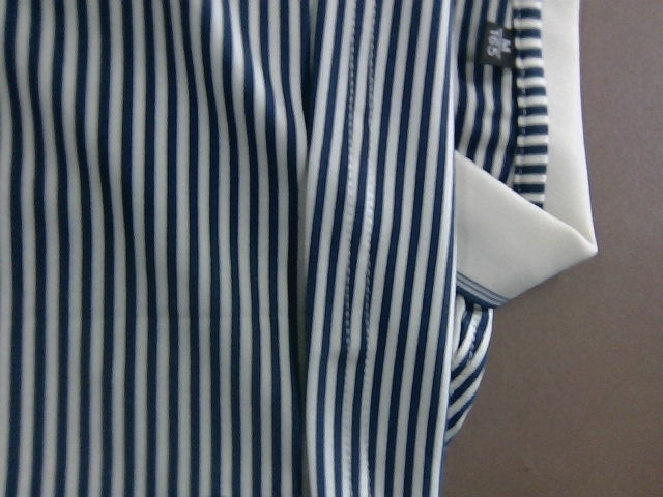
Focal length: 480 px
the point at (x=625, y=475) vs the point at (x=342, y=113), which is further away The point at (x=625, y=475)
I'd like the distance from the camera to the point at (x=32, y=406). 0.137 metres
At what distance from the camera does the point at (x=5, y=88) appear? 0.135 metres
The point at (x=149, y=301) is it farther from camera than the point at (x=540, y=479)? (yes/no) No
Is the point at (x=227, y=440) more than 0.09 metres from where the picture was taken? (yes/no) Yes
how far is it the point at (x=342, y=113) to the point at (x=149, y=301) 0.082 metres
